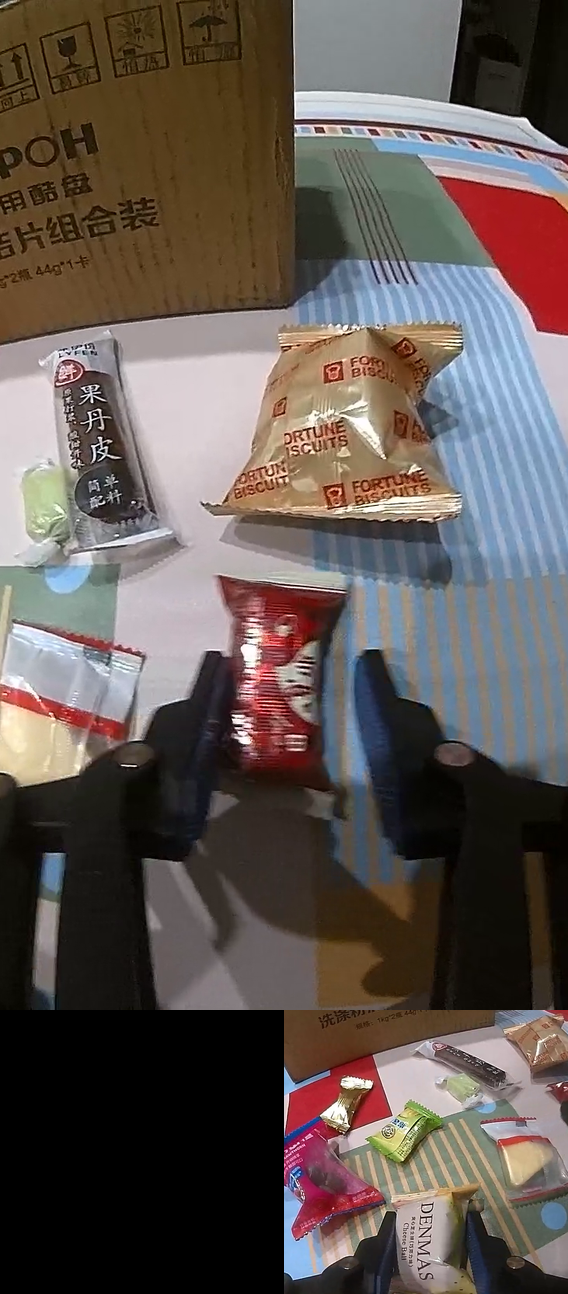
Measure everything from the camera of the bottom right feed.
Work out whether the point at (527, 1240) or the point at (380, 1187) is the more distant one.
A: the point at (380, 1187) B: the point at (527, 1240)
A
In this picture, how far from the camera is the point at (377, 1224)?
A: 13.2 centimetres B: 63.2 centimetres C: 22.2 centimetres D: 37.5 centimetres
A
Can you tell how much farther the camera is from the point at (416, 1134) than from the point at (447, 1274)?
A: 13.6 centimetres B: 3.0 centimetres C: 6.4 centimetres D: 29.1 centimetres
C
Taking the point at (450, 1202) as the reference, how far behind it is the point at (325, 1147) in depth?
A: 1.9 centimetres B: 3.7 centimetres C: 1.0 centimetres
B
distance the point at (447, 1274) and the point at (325, 1147)
A: 10.2 centimetres B: 4.8 centimetres
A
For the log: distance between the point at (416, 1134) and the point at (450, 1202)?
A: 1.9 centimetres B: 1.0 centimetres C: 3.4 centimetres D: 6.1 centimetres
D
